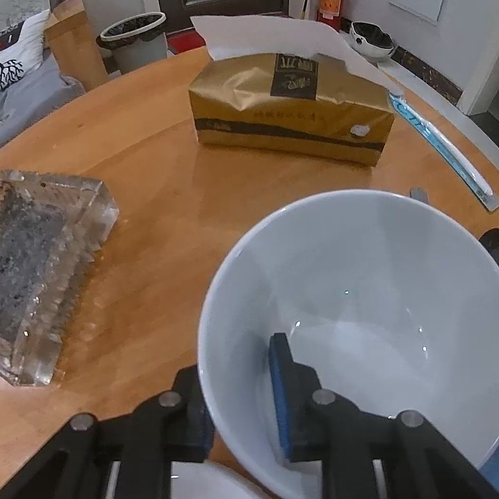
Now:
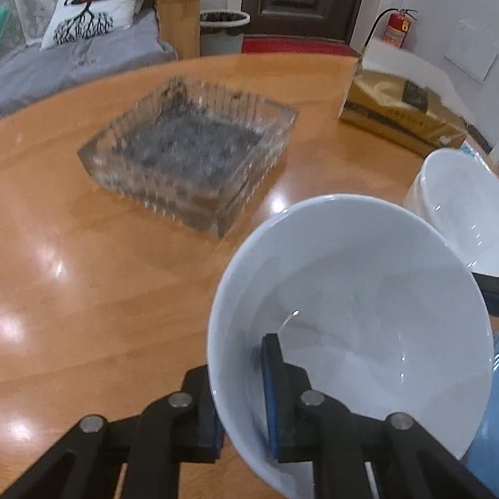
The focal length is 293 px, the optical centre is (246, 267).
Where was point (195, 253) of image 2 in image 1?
[36, 398]
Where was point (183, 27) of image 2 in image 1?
[81, 55]
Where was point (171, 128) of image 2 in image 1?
[8, 237]
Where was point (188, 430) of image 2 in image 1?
on the gripper
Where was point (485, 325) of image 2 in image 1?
moved
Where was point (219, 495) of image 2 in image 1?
out of view
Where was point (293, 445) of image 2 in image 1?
on the gripper
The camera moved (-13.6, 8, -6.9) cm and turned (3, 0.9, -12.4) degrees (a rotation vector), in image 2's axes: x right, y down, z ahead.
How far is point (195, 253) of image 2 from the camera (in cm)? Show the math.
Same point in image 1: (36, 398)
Lens distortion: too large to triangulate
Depth by eye ≈ 22.0 cm
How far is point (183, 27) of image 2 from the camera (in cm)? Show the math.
Same point in image 1: (81, 55)
Lens distortion: too large to triangulate
Depth by eye ≈ 61.7 cm
